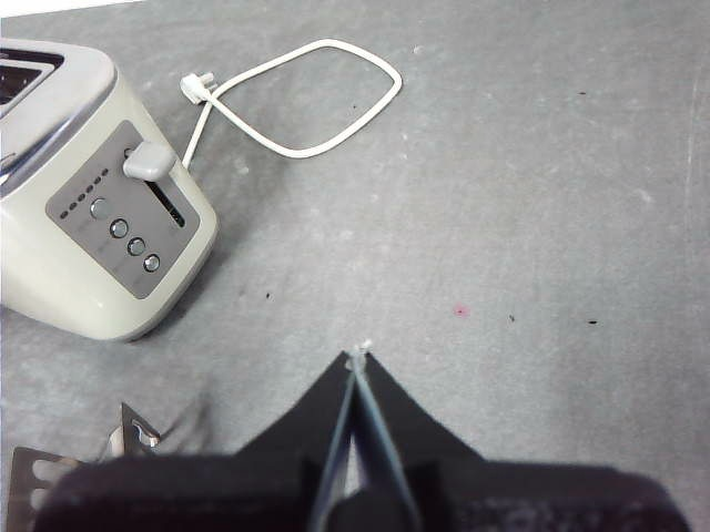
Question: Is the spot at pixel (80,386) nearer than 800mm to the camera or not?
Answer: Yes.

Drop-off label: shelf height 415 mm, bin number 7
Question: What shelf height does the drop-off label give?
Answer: The label gives a shelf height of 415 mm.

Question: How far is the spot at pixel (333,284) from me, looking through this camera? No need to be exact.
Answer: 412mm.

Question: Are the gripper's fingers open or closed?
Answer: The gripper looks closed, with its fingertips meeting at a point.

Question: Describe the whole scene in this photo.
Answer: A cream and silver toaster sits at the left of a worn gray surface, with its pale cord looped behind it. A dark gripper reaches in from the bottom edge, and a slotted metal object is partly visible at the lower left. The rest of the surface is mostly bare, apart from a few dark specks and a small pink spot.

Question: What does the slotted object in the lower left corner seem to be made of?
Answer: Shiny metal

